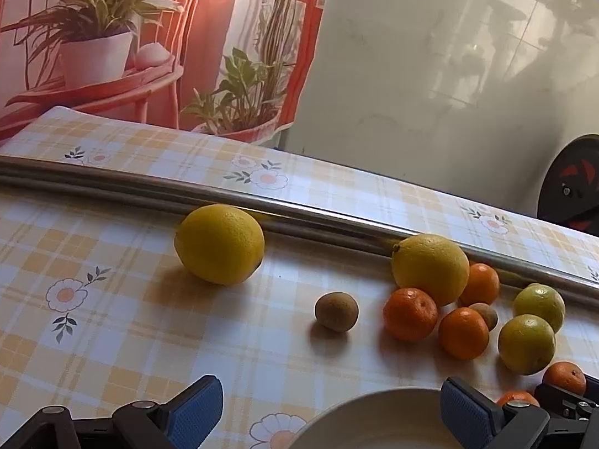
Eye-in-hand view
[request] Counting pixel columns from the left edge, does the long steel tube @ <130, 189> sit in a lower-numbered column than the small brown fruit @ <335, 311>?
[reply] Yes
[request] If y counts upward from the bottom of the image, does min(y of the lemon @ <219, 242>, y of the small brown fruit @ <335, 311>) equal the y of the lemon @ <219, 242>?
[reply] No
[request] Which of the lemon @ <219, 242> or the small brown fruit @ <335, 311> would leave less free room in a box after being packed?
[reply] The lemon
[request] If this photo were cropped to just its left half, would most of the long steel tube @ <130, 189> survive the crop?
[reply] Yes
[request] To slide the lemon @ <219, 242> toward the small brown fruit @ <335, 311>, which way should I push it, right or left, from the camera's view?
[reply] Right
